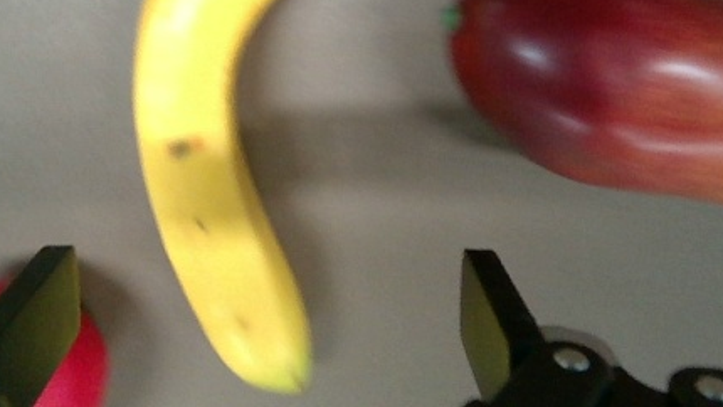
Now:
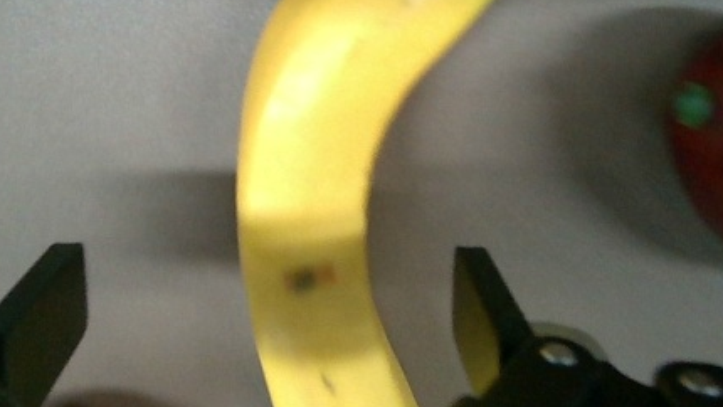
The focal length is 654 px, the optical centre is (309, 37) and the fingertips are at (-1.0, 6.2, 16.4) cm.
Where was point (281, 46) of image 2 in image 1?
out of view
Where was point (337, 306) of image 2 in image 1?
[207, 169]
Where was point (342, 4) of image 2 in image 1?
out of view
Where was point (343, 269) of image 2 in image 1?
[210, 140]
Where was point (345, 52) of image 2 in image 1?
out of view
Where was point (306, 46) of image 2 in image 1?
out of view
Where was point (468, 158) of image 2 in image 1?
[319, 66]
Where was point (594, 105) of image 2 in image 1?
[410, 25]
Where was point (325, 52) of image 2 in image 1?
out of view
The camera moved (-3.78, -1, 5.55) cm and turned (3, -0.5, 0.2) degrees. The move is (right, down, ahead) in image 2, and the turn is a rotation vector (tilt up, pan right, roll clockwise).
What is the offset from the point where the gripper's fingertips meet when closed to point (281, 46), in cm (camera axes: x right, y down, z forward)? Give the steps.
Match in image 1: out of view, so can't triangulate
Estimated depth ≈ 15.2 cm
Right of the camera = (x − centre x) × depth ÷ focal length = (281 − 309) × 15.2 ÷ 654 = -0.7 cm
Down from the camera = (y − centre y) × depth ÷ focal length = (46 − 37) × 15.2 ÷ 654 = 0.2 cm
Offset = (right, down, depth) − fingertips = (-0.7, 0.2, 15.2) − (-1.0, 6.2, 16.4) = (0.3, -6.0, -1.2) cm
Between the fingers? no
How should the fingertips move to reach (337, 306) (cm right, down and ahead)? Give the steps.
Match in image 1: (207, 169)
Lens distortion: small
Without the rotation = (207, 169) rotated by (-3, 0.5, -0.2) degrees = (212, 205)
Shift in x = 212 − 337 = -125 px
Pixels from centre = 212 − 309 = -97 px
Depth = (focal length × move right − pixels from centre × move ahead) ÷ shift = (654 × (-3.78) − (-97) × 5.55) ÷ (-125) = (-2472.12 − (-538.35)) ÷ (-125) = -1933.77 ÷ (-125) = 15.5 cm
Right of the camera = (x − centre x) × depth ÷ focal length = (337 − 309) × 15.5 ÷ 654 = 0.7 cm
Down from the camera = (y − centre y) × depth ÷ focal length = (306 − 37) × 15.5 ÷ 654 = 6.4 cm
Offset = (right, down, depth) − fingertips = (0.7, 6.4, 15.5) − (-1.0, 6.2, 16.4) = (1.7, 0.2, -0.9) cm
Between the fingers? yes
